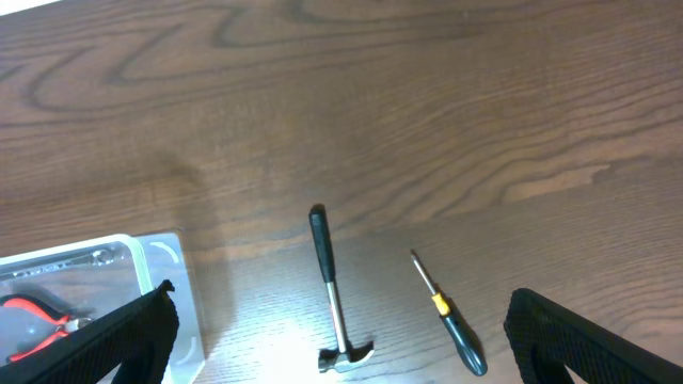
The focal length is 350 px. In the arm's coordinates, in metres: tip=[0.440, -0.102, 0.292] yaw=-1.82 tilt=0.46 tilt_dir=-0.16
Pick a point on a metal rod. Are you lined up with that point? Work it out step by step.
Metal rod: pixel (335, 304)
Where the gripper would land: (351, 228)
Offset right in the image ≈ -0.018 m
Offset up in the image ≈ -0.087 m
Image right, in the arm's axes = (cos(yaw), sin(yaw)) = (cos(-1.82), sin(-1.82)) = (-0.247, -0.969)
Image up, in the arm's axes = (-sin(yaw), cos(yaw)) = (0.969, -0.247)
Move = offset right · image right + offset up · image up = -0.018 · (-0.247, -0.969) + (-0.087) · (0.969, -0.247) = (-0.080, 0.039) m
Target = tip + move = (0.440, -0.102) + (-0.080, 0.039) = (0.360, -0.063) m
Distance to move = √((-0.080)² + 0.039²) = 0.089 m
Lined up (within 0.02 m)? 0.089 ≥ 0.02, so no
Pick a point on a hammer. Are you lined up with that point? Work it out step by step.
Hammer: pixel (343, 358)
Where the gripper would land: (351, 228)
Offset right in the image ≈ -0.009 m
Offset up in the image ≈ -0.148 m
Image right, in the arm's axes = (cos(yaw), sin(yaw)) = (cos(-1.82), sin(-1.82)) = (-0.247, -0.969)
Image up, in the arm's axes = (-sin(yaw), cos(yaw)) = (0.969, -0.247)
Move = offset right · image right + offset up · image up = -0.009 · (-0.247, -0.969) + (-0.148) · (0.969, -0.247) = (-0.141, 0.045) m
Target = tip + move = (0.440, -0.102) + (-0.141, 0.045) = (0.299, -0.057) m
Distance to move = √((-0.141)² + 0.045²) = 0.148 m
Lined up (within 0.02 m)? 0.148 ≥ 0.02, so no
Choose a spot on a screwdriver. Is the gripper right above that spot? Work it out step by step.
Screwdriver: pixel (473, 358)
Where the gripper would land: (351, 228)
Offset right in the image ≈ 0.134 m
Offset up in the image ≈ -0.140 m
Image right, in the arm's axes = (cos(yaw), sin(yaw)) = (cos(-1.82), sin(-1.82)) = (-0.247, -0.969)
Image up, in the arm's axes = (-sin(yaw), cos(yaw)) = (0.969, -0.247)
Move = offset right · image right + offset up · image up = 0.134 · (-0.247, -0.969) + (-0.140) · (0.969, -0.247) = (-0.169, -0.095) m
Target = tip + move = (0.440, -0.102) + (-0.169, -0.095) = (0.271, -0.197) m
Distance to move = √((-0.169)² + (-0.095)²) = 0.194 m
Lined up (within 0.02 m)? 0.194 ≥ 0.02, so no
